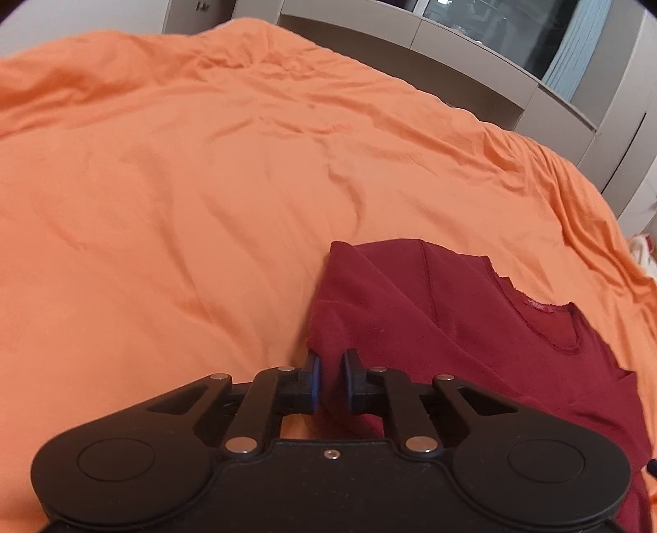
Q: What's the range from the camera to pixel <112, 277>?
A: 0.168 metres
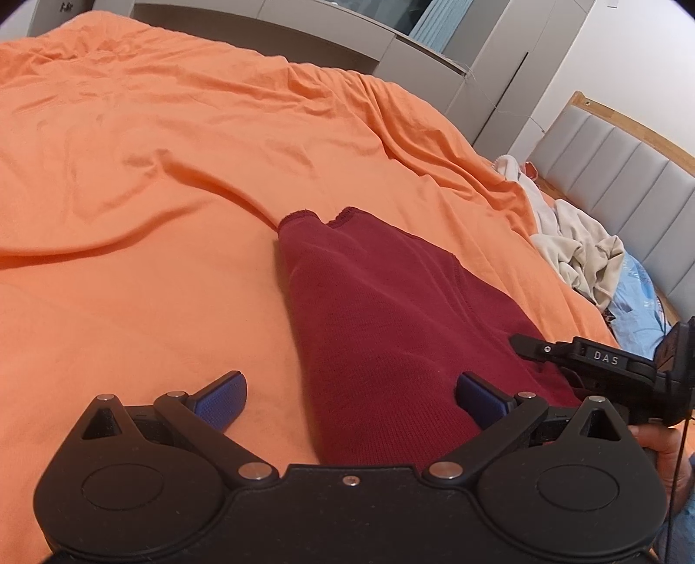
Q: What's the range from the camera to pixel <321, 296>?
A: 0.191 metres
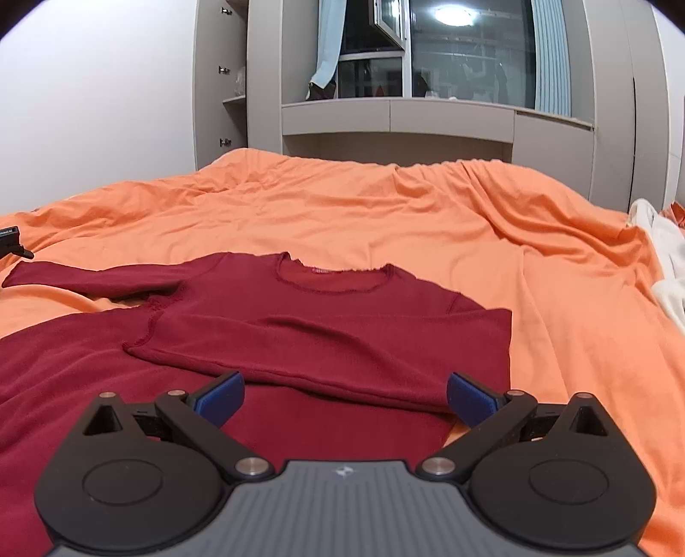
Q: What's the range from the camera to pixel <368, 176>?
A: 0.867 metres
